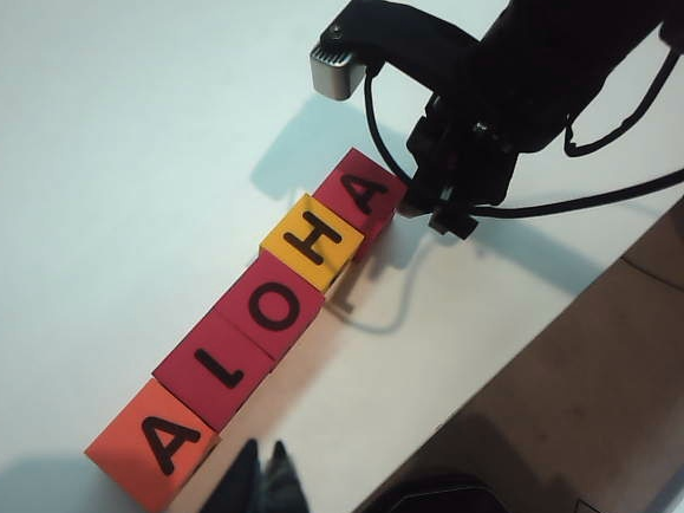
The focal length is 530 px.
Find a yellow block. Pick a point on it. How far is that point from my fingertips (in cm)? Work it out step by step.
Where the fingertips would meet: at (263, 462), depth ≈ 9.5 cm
Yellow block: at (312, 240), depth ≈ 35.2 cm
Ahead = object depth − fingertip depth = 35.2 − 9.5 = 25.7 cm
Right of the fingertips ≈ 0.7 cm
Down from the fingertips ≈ -4.2 cm
Distance = √(ahead² + right² + down²) = √(25.7² + 0.7² + (-4.2)²) = 26.1 cm
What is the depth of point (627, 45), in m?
0.232
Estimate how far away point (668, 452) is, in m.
1.158
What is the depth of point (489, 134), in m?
0.276
